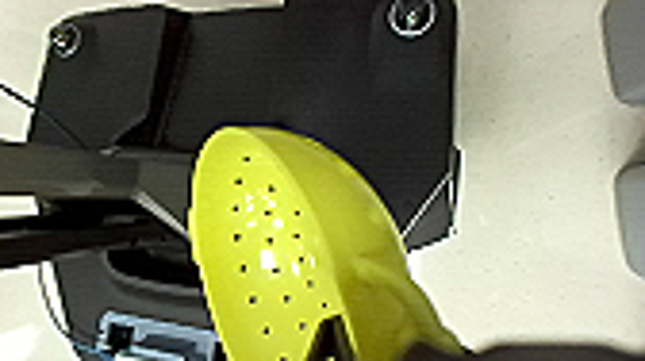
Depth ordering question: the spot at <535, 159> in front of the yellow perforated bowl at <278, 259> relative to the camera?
No

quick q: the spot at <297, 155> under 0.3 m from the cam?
Yes

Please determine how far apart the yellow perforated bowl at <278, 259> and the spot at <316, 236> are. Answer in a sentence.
The segment joining the yellow perforated bowl at <278, 259> and the spot at <316, 236> has a length of 0.082 m.

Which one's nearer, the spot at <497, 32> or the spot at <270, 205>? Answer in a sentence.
In the comparison between the spot at <497, 32> and the spot at <270, 205>, the closer to the camera is the spot at <270, 205>.

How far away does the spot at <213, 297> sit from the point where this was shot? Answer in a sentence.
The camera sees the spot at <213, 297> at a depth of 0.208 m.

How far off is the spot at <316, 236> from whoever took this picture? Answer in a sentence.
The distance from the camera to the spot at <316, 236> comes out to 0.132 m.

